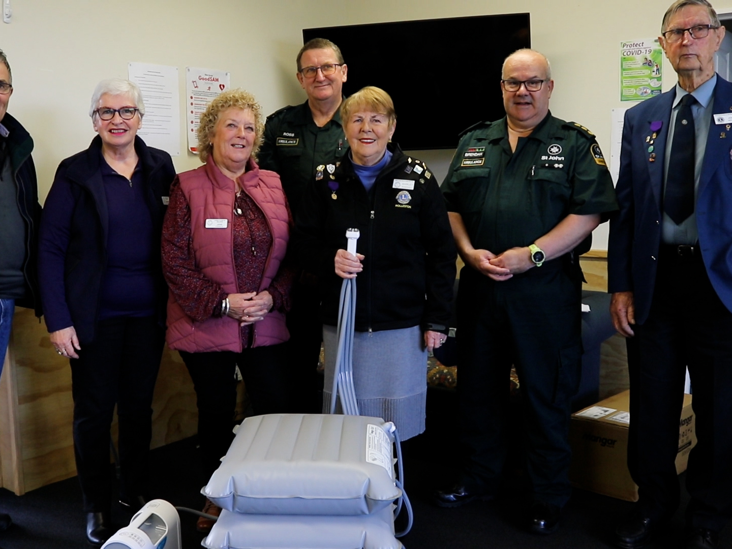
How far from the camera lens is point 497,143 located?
111 inches

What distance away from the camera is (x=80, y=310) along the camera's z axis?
8.32ft

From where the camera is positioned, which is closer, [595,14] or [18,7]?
[18,7]

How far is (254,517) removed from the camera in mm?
1964

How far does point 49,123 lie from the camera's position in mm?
3148

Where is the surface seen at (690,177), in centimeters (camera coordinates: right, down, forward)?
(104, -31, 244)

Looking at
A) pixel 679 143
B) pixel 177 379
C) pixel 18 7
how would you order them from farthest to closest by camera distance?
1. pixel 177 379
2. pixel 18 7
3. pixel 679 143

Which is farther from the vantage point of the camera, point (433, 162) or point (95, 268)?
point (433, 162)

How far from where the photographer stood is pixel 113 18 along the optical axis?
11.1 ft

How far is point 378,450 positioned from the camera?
201 cm

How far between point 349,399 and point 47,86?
1898mm

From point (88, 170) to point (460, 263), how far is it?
2369 mm

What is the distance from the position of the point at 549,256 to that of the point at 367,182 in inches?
27.1

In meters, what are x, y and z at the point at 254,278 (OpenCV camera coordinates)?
(-0.39, 0.01, 2.63)

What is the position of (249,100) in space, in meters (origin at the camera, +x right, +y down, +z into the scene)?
(-0.41, -0.61, 2.65)

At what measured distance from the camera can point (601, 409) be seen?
3.26m

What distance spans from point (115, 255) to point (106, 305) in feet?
0.59

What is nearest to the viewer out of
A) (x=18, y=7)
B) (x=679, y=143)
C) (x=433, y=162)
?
(x=679, y=143)

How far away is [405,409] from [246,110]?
1.16 m

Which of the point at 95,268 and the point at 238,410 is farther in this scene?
the point at 238,410

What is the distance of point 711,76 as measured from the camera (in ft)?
8.05

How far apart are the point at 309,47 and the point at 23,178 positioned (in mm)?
1297

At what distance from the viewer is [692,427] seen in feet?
11.0
